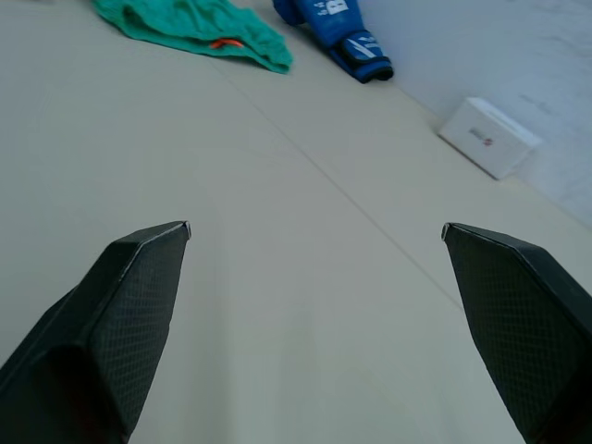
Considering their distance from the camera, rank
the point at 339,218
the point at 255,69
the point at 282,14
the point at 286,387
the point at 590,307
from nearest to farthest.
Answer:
the point at 590,307 < the point at 286,387 < the point at 339,218 < the point at 255,69 < the point at 282,14

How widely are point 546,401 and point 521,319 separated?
14 millimetres

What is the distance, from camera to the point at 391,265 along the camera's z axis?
0.283m

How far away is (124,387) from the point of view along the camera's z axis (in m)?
0.064

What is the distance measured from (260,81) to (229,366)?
373 mm

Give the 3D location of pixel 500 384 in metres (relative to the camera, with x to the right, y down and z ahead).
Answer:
(0.043, 0.035, 0.075)

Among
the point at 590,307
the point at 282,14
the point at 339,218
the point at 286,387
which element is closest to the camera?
the point at 590,307

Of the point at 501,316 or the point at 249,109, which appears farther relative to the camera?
the point at 249,109

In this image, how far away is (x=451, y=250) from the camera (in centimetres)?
10.0

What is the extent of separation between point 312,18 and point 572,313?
673mm

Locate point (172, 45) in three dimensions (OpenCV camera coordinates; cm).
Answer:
(-14.7, -20.6, 42.7)

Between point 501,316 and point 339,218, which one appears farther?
point 339,218

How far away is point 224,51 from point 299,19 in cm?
30.1

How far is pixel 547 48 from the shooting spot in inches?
20.60

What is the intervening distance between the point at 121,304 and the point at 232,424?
0.118 meters

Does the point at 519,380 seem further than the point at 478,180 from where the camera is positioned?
No

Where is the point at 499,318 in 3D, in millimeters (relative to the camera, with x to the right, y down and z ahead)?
(43, 21, 75)

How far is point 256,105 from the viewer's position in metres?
0.401

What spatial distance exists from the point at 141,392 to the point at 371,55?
66.3 cm

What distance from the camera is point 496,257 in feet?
0.252

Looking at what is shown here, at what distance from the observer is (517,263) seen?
70mm

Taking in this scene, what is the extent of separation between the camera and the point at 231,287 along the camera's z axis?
21.0cm

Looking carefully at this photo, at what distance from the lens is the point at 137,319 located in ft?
0.225
